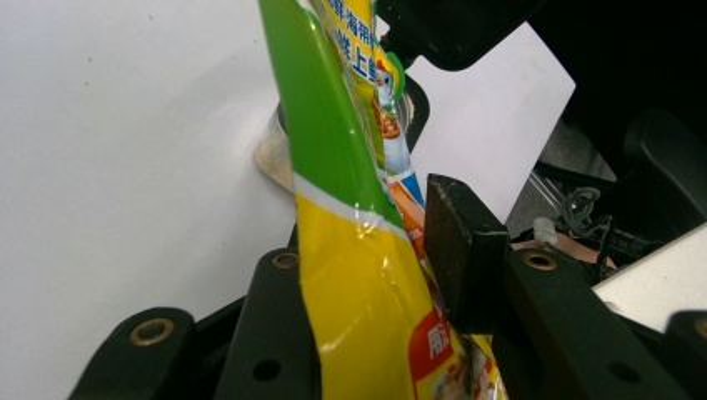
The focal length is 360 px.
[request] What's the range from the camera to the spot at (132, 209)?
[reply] That's 8.1in.
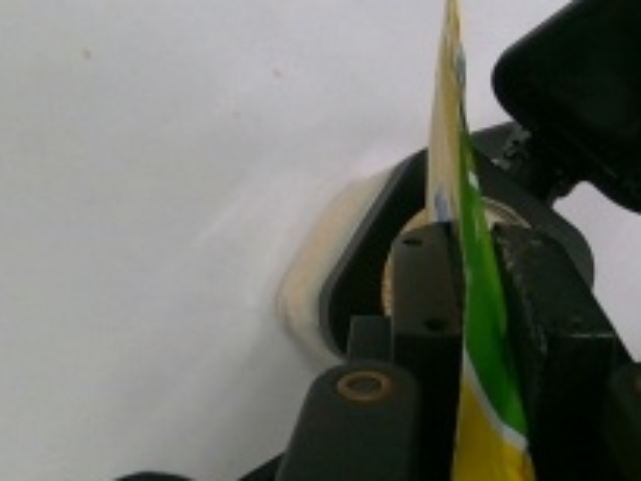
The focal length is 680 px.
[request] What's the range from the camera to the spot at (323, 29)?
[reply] That's 10.9in.
